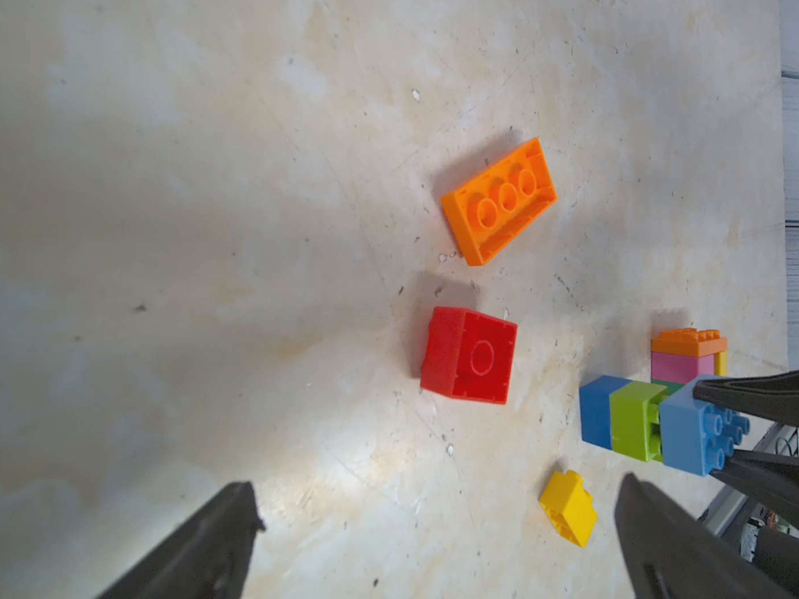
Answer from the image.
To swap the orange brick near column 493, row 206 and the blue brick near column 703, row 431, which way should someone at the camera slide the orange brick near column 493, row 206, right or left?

right

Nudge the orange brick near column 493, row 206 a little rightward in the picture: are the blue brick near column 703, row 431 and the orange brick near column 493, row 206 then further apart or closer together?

closer together

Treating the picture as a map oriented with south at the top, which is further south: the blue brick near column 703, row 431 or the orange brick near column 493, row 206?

the orange brick

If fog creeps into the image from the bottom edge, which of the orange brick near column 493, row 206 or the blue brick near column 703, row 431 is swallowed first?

the blue brick

